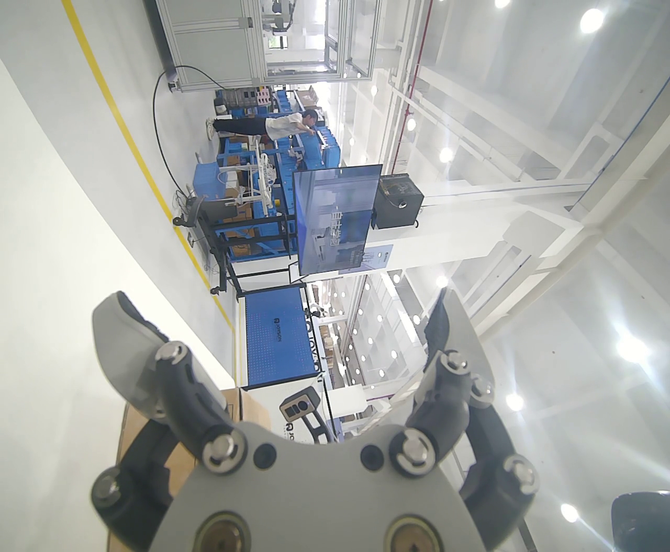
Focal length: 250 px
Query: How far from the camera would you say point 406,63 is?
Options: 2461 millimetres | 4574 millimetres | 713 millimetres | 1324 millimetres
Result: 4574 millimetres
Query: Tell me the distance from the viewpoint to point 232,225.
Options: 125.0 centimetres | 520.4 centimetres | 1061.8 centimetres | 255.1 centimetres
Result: 255.1 centimetres
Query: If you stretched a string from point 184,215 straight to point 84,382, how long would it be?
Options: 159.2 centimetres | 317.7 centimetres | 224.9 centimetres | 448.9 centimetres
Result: 224.9 centimetres
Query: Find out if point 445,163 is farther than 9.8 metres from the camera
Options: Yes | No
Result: No
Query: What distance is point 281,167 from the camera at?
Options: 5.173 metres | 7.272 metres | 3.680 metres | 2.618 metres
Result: 3.680 metres
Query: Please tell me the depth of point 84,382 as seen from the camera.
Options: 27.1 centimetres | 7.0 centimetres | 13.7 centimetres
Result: 27.1 centimetres
